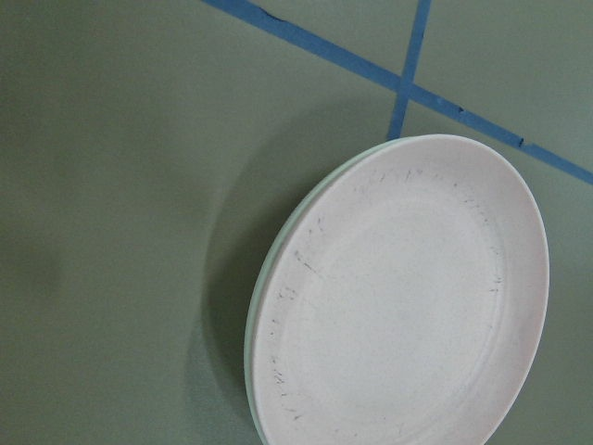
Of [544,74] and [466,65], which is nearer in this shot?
[466,65]

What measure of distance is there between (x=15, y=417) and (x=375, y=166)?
0.687 ft

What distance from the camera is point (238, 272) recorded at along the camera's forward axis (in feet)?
0.77

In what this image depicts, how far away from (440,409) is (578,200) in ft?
0.72

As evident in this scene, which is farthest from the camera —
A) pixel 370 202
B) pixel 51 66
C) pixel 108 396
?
pixel 370 202

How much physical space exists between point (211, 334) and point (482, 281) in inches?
7.55

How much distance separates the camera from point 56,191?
188mm

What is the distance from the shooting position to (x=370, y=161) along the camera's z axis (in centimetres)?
22.4

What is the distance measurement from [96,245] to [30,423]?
8.7 centimetres

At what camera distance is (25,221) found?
184mm

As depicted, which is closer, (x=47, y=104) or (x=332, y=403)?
(x=47, y=104)

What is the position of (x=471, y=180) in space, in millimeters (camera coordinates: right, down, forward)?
(108, -28, 267)

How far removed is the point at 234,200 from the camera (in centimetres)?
22.7

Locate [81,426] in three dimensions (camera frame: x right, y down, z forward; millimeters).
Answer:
(-104, 97, 206)

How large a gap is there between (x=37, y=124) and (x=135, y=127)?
3.9 centimetres

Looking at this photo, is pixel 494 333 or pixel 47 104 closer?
pixel 47 104

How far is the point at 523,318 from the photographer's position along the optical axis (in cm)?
31.6

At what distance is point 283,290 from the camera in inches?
8.85

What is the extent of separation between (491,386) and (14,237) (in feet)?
1.03

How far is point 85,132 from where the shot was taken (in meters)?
0.19

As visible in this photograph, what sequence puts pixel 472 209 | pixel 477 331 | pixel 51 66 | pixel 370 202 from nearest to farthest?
1. pixel 51 66
2. pixel 370 202
3. pixel 472 209
4. pixel 477 331

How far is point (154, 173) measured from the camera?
8.10 inches

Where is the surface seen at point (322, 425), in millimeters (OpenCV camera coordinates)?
(15, 117, 253)
